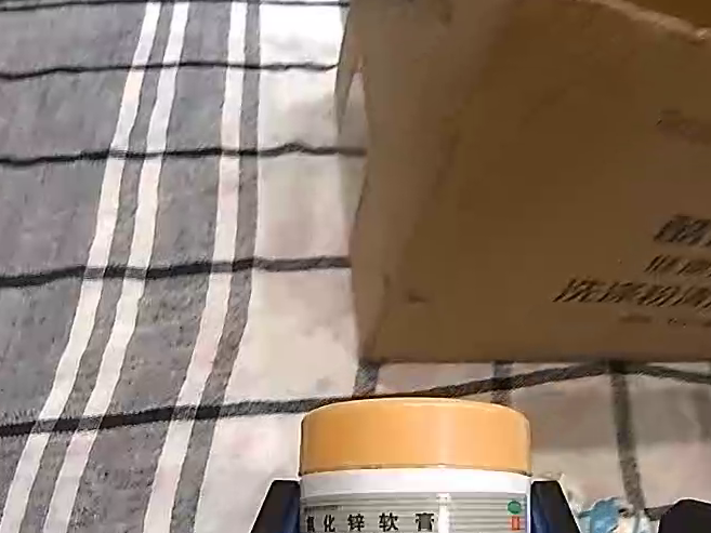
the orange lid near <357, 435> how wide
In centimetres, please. 1.0 centimetres
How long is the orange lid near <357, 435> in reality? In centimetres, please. 3.6 centimetres
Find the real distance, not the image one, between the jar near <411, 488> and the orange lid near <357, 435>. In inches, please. 0.5 inches
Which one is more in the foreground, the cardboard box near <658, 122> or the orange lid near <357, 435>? the orange lid
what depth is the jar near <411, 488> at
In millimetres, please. 94 millimetres
